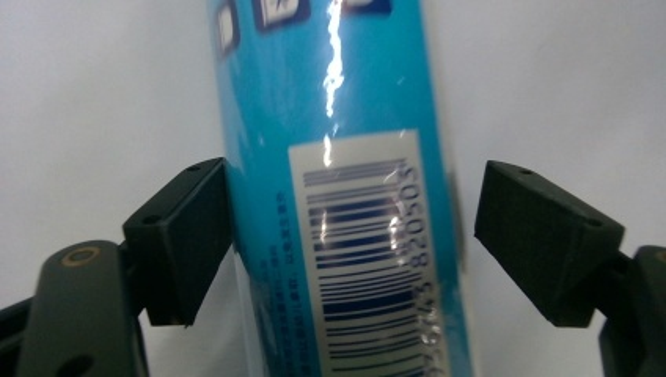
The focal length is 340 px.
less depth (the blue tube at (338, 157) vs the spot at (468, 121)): blue tube at (338, 157)
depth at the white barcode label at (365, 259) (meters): 0.07
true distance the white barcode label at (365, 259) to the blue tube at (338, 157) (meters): 0.02
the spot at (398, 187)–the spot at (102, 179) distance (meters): 0.11
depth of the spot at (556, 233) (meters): 0.07
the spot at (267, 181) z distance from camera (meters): 0.07
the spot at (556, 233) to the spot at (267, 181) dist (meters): 0.06
